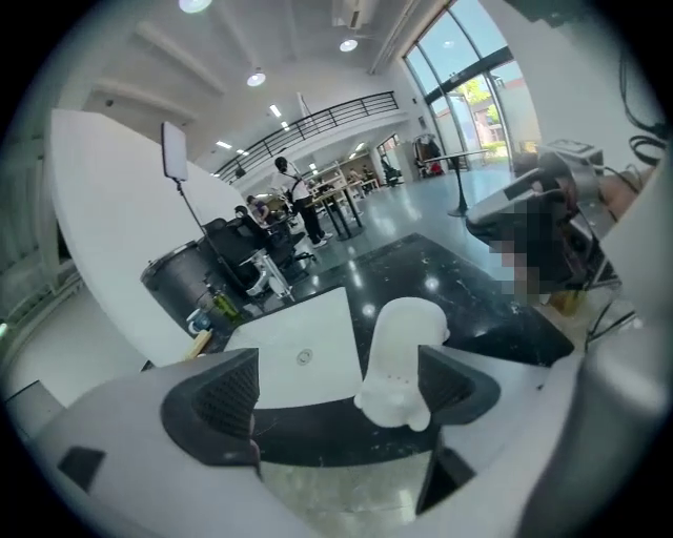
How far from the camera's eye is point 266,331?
0.438 metres

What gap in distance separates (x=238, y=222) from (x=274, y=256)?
0.908 m

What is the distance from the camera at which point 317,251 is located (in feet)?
8.854

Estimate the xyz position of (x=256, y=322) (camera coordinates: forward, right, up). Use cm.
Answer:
(50.9, -29.4, -18.2)

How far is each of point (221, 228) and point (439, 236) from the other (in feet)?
8.163

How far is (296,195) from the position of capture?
238.9cm

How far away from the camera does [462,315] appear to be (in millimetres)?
222

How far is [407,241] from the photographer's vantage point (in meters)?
0.501

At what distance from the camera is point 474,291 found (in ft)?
0.797

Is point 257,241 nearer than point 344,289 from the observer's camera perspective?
No

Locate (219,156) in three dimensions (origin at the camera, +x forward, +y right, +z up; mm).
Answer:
(4539, -4746, 4582)

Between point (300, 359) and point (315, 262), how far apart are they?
6.779ft

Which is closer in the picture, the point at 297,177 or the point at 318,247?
the point at 297,177

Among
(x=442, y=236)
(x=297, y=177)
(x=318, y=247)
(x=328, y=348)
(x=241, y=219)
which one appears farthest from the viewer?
(x=318, y=247)

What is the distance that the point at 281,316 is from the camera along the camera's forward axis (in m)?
0.471

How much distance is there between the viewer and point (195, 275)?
114.9cm

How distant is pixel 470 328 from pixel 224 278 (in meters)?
1.960
